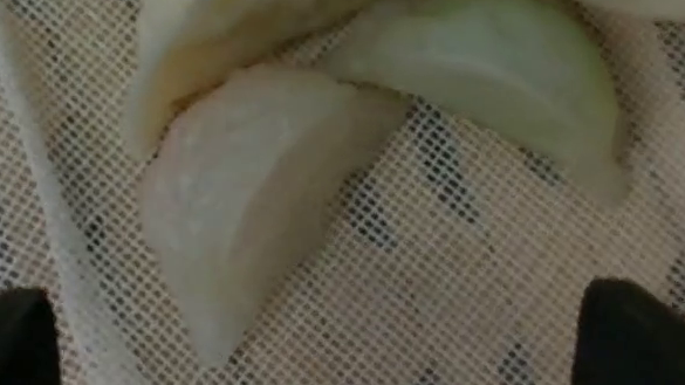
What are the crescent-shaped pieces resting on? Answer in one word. Cloth
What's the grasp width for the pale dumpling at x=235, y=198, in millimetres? 29 mm
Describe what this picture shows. Several pale, crescent-shaped pieces that look like dumplings, one of them greenish, lie on a light mesh cloth between two dark gripper tips.
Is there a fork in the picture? No, there is no fork in view.
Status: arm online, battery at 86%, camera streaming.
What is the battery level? 86%
